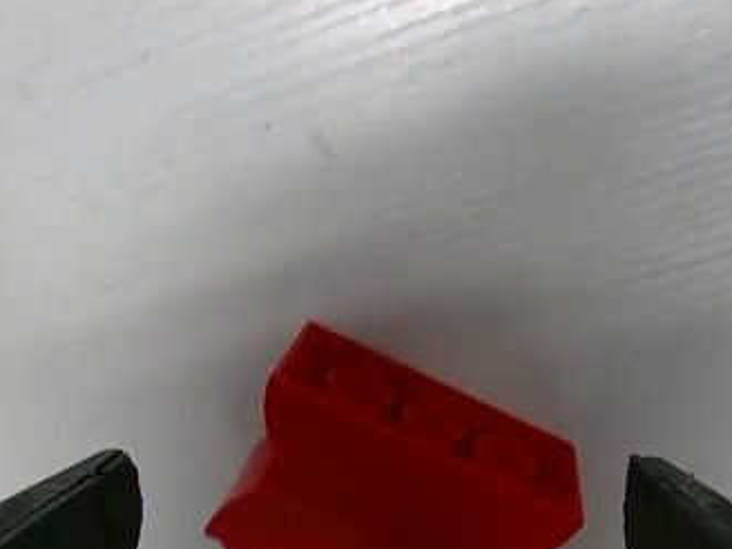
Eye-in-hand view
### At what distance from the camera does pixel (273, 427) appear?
6.3 inches

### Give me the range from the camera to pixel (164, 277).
7.5 inches

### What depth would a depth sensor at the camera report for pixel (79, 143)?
7.3 inches

